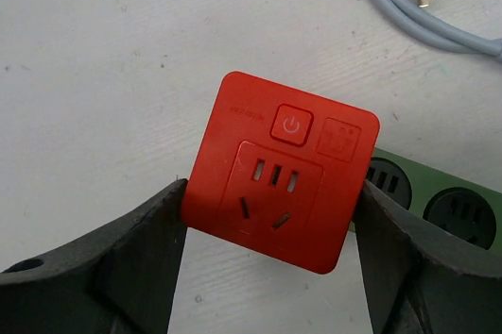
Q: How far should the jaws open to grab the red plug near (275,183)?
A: Probably around 5.6 centimetres.
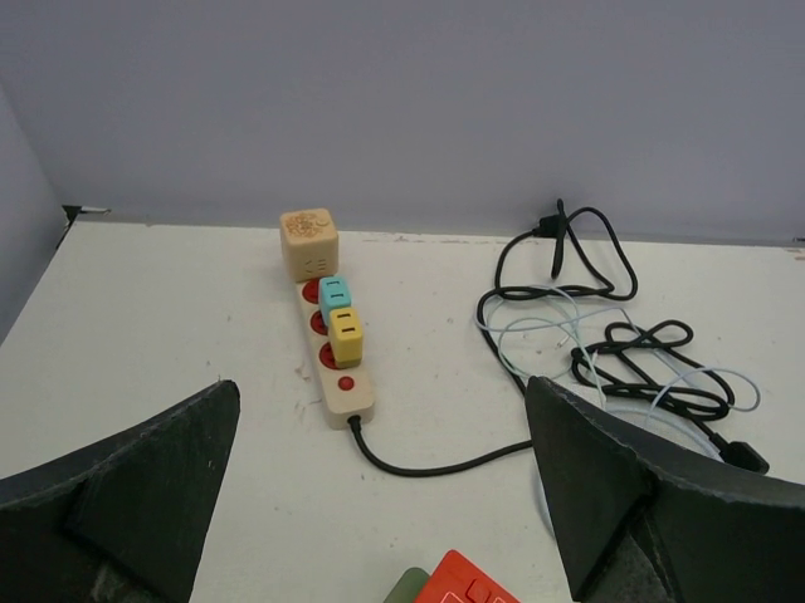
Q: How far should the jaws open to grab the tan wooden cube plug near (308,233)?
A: Probably around 5.8 centimetres.
